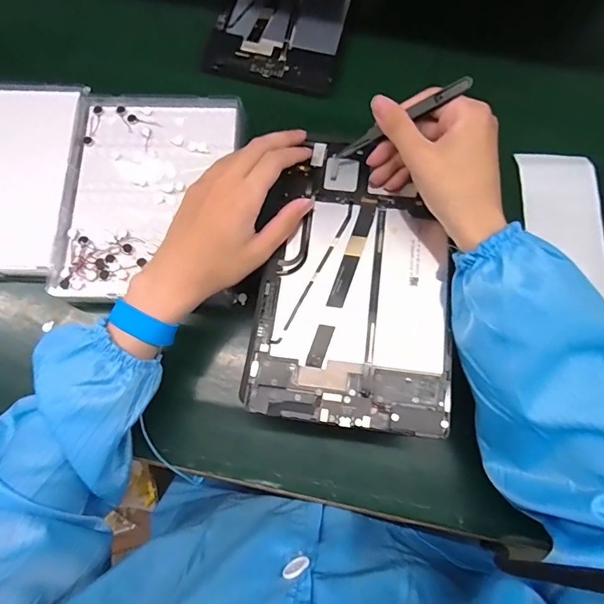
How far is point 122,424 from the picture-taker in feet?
1.058

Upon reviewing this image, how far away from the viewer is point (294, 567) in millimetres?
302

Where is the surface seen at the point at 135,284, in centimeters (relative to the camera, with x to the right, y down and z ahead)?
(-12.9, -1.4, 33.7)

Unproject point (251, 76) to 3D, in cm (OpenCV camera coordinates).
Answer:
(-5.7, -25.4, 49.1)

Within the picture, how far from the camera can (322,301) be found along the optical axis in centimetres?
34.8

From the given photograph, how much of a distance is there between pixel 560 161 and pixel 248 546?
0.483 metres

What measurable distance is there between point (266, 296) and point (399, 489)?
0.208 metres

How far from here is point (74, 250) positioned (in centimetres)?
40.7

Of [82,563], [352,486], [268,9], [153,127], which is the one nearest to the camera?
[82,563]

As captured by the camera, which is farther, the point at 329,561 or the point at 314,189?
the point at 314,189

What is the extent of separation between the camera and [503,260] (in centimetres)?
29.4

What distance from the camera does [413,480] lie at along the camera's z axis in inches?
15.23

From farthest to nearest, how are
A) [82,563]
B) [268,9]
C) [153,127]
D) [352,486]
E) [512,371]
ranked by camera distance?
1. [268,9]
2. [153,127]
3. [352,486]
4. [82,563]
5. [512,371]

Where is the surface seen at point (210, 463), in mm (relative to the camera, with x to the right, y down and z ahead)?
(-82, 145, 392)

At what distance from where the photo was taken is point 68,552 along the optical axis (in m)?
0.316

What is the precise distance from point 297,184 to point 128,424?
0.236 metres

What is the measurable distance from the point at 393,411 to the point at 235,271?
16.1 cm

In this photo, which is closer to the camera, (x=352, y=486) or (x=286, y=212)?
(x=286, y=212)

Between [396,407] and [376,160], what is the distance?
0.649 feet

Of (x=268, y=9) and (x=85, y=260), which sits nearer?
(x=85, y=260)

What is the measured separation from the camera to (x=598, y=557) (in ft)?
0.887

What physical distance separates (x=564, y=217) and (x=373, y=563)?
376 mm

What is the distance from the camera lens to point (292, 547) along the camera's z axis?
1.081 feet
